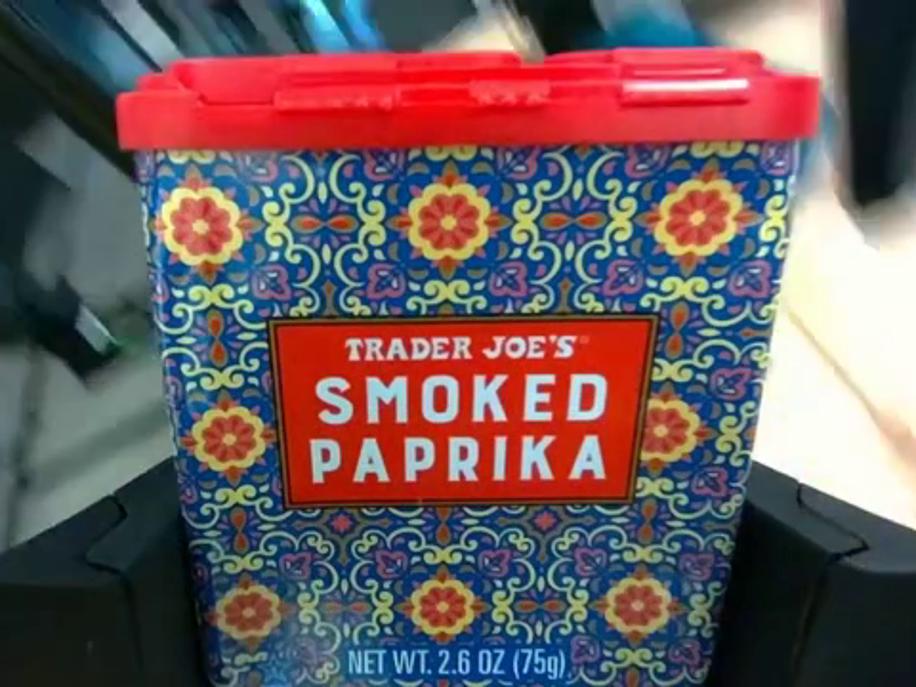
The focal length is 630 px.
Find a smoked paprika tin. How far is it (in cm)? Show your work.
Position in the image: (464, 235)
Opposite edges: (165, 367), (764, 367)
Span in the image = 764 − 165 = 599 px
Physical span ≈ 6.1 cm
Depth = focal length × physical span ÷ span in the image = 630 × 6.1 ÷ 599 = 6.4 cm
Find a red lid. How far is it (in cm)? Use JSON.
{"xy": [617, 96], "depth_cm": 5.5}
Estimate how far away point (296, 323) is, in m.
0.062
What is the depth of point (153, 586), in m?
0.066
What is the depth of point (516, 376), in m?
0.064
